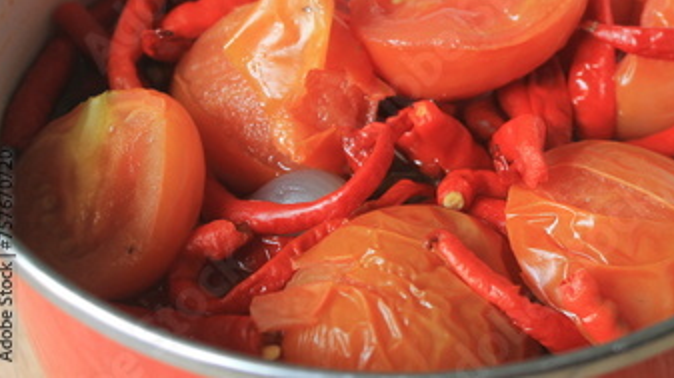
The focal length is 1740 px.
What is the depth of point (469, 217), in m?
0.338
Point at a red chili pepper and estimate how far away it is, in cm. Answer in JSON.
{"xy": [599, 51], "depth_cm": 37.4}
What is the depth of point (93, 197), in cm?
33.5
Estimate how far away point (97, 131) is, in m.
0.344
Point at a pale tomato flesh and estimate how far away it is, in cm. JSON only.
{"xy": [279, 83], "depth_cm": 35.5}
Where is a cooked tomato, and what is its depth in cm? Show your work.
Position in the image: (393, 299)
Edge pixels: (253, 301), (511, 273)
Size in the image = √((511 − 253)² + (301 − 273)²) = 260 px
Actual size ≈ 4.7 cm
Distance = focal length × actual size ÷ size in the image = 1740 × 4.7 ÷ 260 = 31.5 cm
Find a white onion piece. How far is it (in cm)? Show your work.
Position in the image: (299, 187)
Edge pixels: (251, 197), (343, 181)
Size in the image = √((343 − 251)² + (197 − 181)²) = 93 px
Actual size ≈ 1.9 cm
Distance = focal length × actual size ÷ size in the image = 1740 × 1.9 ÷ 93 = 35.5 cm
